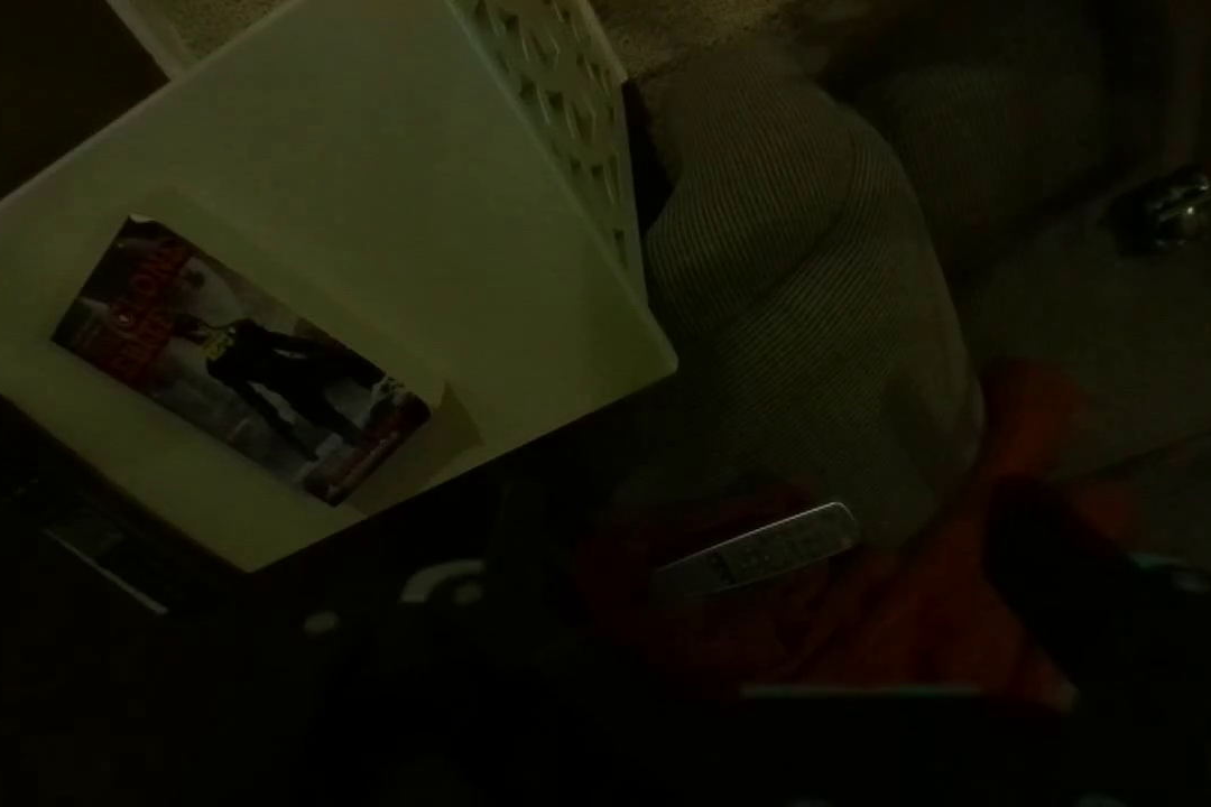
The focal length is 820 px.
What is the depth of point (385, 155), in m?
0.403
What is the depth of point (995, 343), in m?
0.876
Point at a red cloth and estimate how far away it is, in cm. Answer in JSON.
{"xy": [939, 611], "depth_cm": 66.3}
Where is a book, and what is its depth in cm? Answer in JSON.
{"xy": [253, 358], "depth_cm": 43.4}
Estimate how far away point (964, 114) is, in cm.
72.9
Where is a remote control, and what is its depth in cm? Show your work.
Position in the image: (758, 555)
Endpoints: (657, 589), (855, 521)
Size in pixels = sqrt((855 - 657)^2 + (589 - 521)^2) = 209 px
Real size: about 16.2 cm
Depth = focal length * real size / size in pixels = 820 * 16.2 / 209 = 63.6 cm
